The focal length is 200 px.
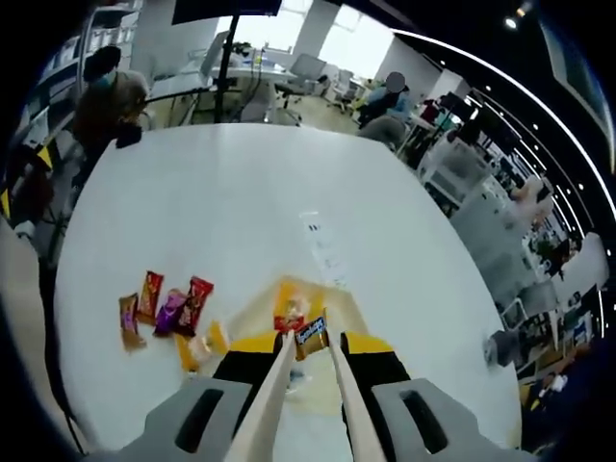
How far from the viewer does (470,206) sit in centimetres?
72.3

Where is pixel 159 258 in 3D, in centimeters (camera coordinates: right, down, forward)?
(-25.5, 3.5, 27.2)

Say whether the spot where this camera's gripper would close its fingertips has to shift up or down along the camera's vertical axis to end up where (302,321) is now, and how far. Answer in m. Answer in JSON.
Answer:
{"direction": "down", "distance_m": 0.070}

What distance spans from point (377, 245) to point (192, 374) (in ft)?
1.438

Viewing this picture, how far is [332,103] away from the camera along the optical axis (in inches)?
144.91

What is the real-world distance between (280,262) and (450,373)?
18.05 inches

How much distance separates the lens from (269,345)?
85 millimetres

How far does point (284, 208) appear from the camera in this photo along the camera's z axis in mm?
427

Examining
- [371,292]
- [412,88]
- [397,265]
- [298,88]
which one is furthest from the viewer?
[412,88]

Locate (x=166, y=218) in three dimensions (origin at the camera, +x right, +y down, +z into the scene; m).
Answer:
(-0.278, -0.035, 0.318)

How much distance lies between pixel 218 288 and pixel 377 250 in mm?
339

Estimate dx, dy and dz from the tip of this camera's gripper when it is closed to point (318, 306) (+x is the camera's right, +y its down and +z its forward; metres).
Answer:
(-0.001, 0.050, 0.172)

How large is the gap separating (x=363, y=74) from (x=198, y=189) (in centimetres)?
541.1

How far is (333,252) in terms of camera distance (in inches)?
15.75

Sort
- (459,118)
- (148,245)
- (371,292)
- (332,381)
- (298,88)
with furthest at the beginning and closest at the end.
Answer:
(459,118)
(298,88)
(371,292)
(148,245)
(332,381)

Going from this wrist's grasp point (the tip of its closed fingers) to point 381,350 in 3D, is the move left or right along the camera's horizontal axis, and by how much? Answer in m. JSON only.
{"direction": "right", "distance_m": 0.019}

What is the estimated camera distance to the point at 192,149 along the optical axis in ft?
1.495

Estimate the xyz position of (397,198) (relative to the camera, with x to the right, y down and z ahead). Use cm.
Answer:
(28.0, -12.7, 61.8)

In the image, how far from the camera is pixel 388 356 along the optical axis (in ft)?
0.230

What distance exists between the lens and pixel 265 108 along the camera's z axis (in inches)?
82.14

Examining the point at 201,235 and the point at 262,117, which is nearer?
the point at 201,235

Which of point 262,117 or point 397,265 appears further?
point 262,117

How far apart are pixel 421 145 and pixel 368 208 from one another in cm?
366.4

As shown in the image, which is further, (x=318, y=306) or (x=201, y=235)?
(x=201, y=235)

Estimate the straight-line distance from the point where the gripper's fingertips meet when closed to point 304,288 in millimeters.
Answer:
180

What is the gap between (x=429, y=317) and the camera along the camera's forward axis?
1.245 ft

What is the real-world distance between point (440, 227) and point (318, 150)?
504 mm
